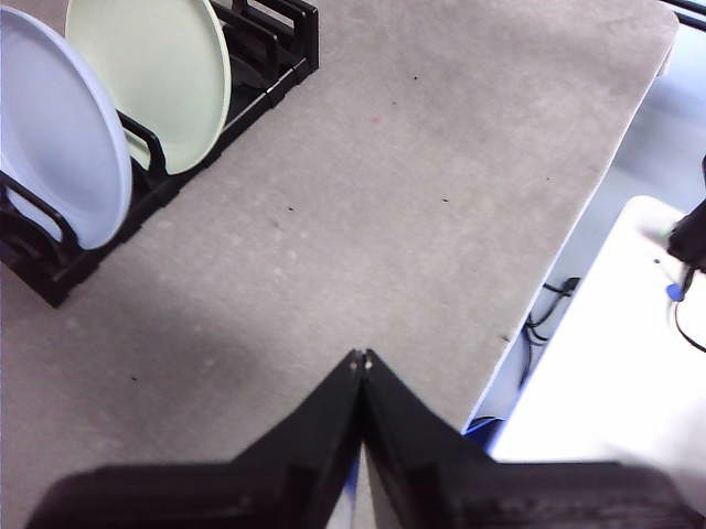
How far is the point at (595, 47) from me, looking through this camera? approximately 26.3 inches
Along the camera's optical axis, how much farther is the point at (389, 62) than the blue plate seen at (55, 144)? approximately 7.4 inches
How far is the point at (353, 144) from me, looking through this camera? approximately 22.1 inches
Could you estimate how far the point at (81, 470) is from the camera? approximately 15.4 inches
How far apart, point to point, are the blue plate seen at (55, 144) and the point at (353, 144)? approximately 11.3 inches
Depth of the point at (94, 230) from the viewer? approximately 17.7 inches
